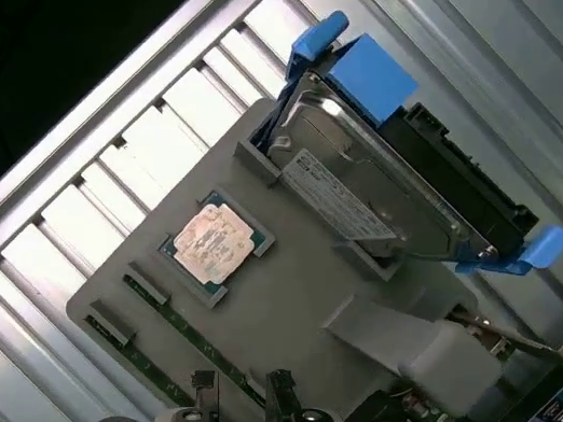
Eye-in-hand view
**Before I do anything, I need to know how wide the square silver processor at pixel (214, 243) is. [centimeters] Return JSON.**
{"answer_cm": 5}

**How far is the square silver processor at pixel (214, 243) from where the picture was taken, in centimeters? Return JSON.**
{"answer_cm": 28}

